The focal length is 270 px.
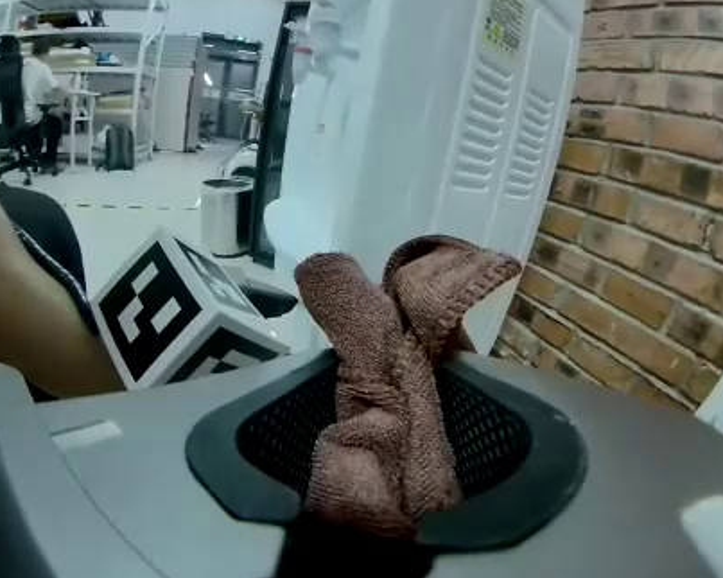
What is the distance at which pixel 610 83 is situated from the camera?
23.6 cm

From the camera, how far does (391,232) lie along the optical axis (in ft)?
0.687

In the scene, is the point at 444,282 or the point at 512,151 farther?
the point at 512,151

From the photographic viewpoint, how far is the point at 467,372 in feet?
0.292

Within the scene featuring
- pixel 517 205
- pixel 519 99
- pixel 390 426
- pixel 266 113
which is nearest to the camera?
pixel 390 426

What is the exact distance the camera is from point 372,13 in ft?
0.409

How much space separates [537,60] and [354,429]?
336 mm

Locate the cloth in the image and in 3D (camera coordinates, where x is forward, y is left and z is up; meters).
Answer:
[391, 376], at (0.099, -0.011, -0.031)

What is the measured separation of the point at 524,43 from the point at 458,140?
0.434 ft

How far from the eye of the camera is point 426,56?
140 millimetres

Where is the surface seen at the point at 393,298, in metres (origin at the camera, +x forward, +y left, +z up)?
(0.105, -0.012, -0.004)

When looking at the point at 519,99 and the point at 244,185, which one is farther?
the point at 244,185

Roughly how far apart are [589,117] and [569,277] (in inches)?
10.82

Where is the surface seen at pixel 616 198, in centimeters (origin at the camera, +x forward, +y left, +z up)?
(29.2, -38.5, 11.4)

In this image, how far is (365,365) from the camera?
0.331 ft

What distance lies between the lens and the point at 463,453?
9.2 centimetres

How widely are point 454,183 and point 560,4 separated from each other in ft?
0.847

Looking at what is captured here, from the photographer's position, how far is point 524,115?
20.5 centimetres
